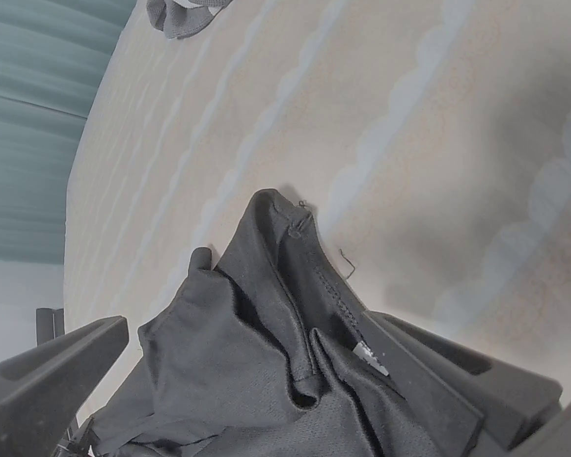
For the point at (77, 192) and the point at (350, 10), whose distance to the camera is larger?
The point at (77, 192).
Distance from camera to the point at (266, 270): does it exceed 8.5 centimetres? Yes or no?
Yes.
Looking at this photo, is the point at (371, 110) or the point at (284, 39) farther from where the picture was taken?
The point at (284, 39).
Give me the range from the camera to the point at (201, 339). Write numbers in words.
Seventeen centimetres.
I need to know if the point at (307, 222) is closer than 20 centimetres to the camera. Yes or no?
Yes.
